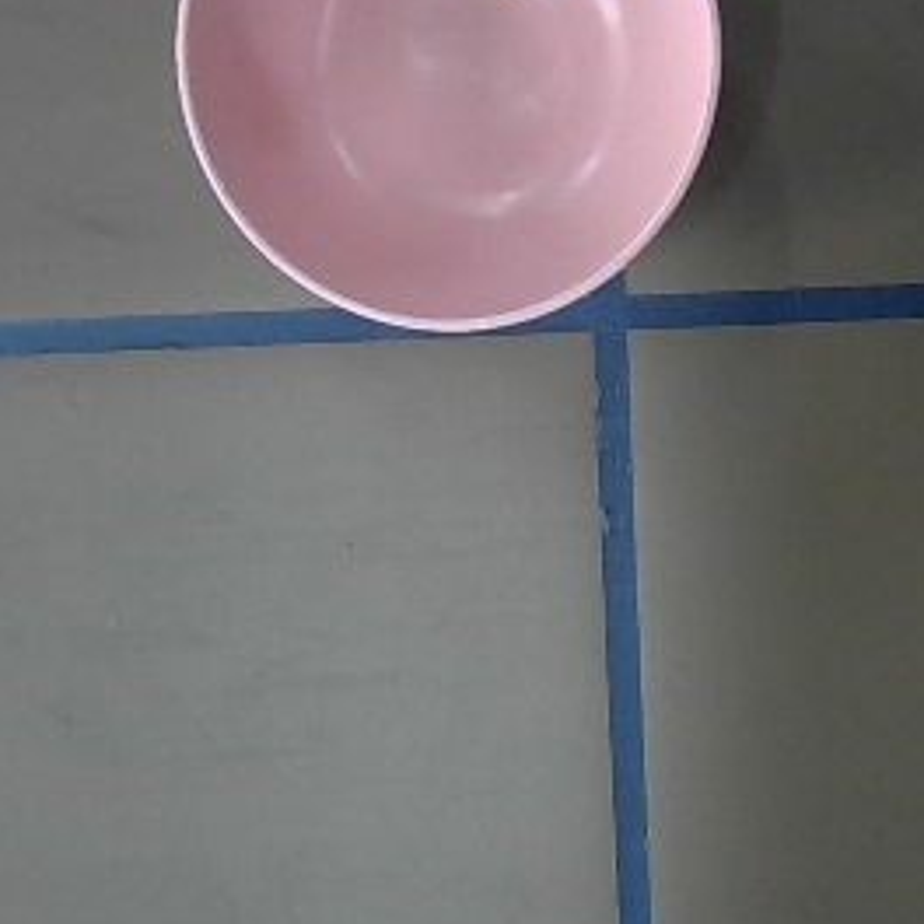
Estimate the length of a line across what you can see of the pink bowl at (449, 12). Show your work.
Physical size ≈ 13.3 cm
Edge pixels: (176, 52), (715, 52)
Size in the image = 715 − 176 = 539 px
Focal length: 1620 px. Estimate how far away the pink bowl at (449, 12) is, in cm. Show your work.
Distance = focal length × physical size / size in the image = 1620 × 13.3 / 539 = 40.0 cm
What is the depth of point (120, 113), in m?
0.46
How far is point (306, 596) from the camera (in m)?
0.48
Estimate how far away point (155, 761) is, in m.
0.49
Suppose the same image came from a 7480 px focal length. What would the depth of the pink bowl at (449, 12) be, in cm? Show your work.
Distance = focal length × physical size / size in the image = 7480 × 13.3 / 539 = 184.6 cm
